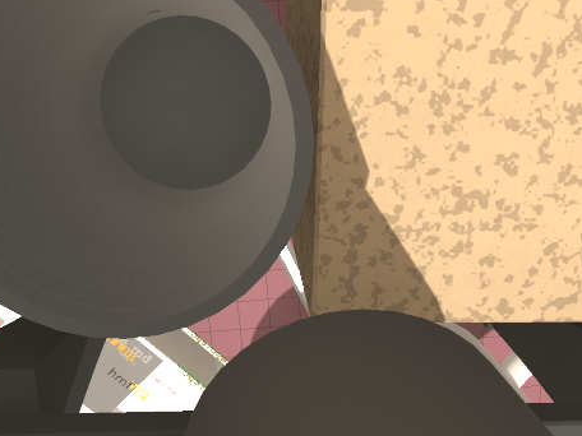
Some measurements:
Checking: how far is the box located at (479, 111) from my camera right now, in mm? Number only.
97
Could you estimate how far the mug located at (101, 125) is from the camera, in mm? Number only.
182
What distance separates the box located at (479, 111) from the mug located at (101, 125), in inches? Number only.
5.3
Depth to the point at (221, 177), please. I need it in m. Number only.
0.193
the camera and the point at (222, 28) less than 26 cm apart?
Yep
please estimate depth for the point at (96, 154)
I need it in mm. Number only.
166
